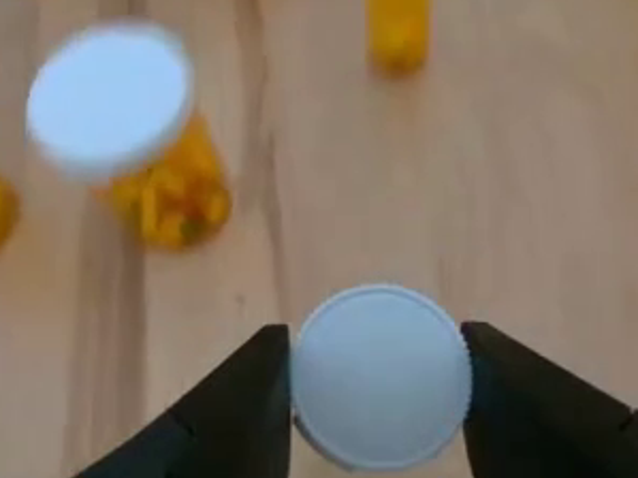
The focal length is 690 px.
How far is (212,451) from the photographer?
0.214 ft

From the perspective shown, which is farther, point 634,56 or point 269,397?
point 634,56

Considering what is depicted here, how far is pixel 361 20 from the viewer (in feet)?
0.874

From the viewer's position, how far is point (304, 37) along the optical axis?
0.267 m

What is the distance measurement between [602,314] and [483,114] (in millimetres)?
80

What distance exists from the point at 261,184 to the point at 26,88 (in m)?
0.110

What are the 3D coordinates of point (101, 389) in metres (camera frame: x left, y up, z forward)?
(0.070, -0.048, 0.220)

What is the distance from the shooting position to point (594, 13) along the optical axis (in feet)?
0.835

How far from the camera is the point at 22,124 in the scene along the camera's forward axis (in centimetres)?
26.6

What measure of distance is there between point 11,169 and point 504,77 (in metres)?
0.186

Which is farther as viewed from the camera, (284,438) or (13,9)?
(13,9)

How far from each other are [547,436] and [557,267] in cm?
15.4

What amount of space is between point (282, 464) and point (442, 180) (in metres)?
0.158

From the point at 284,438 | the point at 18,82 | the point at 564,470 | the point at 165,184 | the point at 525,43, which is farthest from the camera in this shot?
the point at 18,82

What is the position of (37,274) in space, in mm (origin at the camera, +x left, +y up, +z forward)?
(99, -12, 239)

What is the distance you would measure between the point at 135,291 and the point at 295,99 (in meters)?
0.091

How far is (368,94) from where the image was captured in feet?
0.828

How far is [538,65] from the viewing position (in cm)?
24.9

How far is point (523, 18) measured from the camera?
25.8cm

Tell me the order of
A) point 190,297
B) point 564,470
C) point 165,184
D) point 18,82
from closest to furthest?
point 564,470
point 165,184
point 190,297
point 18,82

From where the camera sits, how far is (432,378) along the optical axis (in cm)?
9.7

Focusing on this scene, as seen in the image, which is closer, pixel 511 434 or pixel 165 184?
pixel 511 434

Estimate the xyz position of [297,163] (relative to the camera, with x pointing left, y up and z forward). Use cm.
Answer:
(0.8, 2.7, 24.5)
